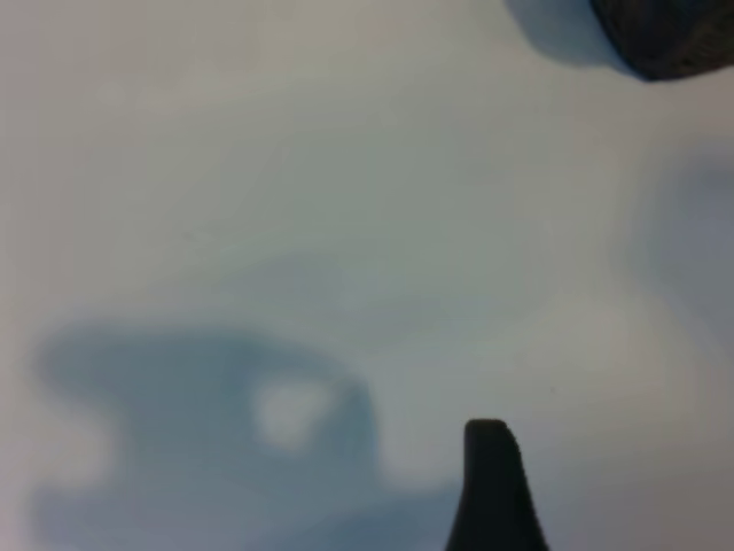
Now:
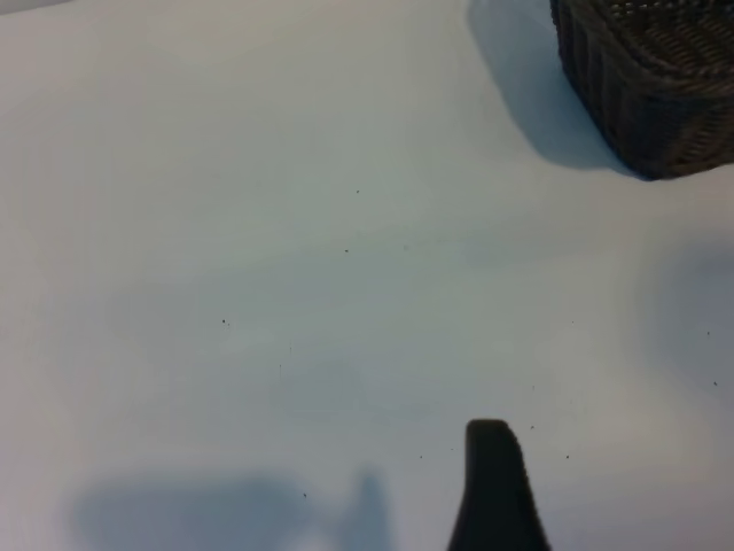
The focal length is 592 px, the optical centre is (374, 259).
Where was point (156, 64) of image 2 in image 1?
out of view
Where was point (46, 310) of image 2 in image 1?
out of view
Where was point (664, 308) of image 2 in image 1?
[651, 225]
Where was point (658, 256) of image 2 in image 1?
[651, 168]
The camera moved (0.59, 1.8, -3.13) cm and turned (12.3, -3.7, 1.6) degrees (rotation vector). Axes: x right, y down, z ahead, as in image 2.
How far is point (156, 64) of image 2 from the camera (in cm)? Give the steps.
Same point in image 1: out of view, so can't triangulate
Depth by eye ≈ 45.9 cm
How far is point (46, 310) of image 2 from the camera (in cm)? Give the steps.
Same point in image 1: out of view, so can't triangulate
Depth by eye ≈ 36.5 cm
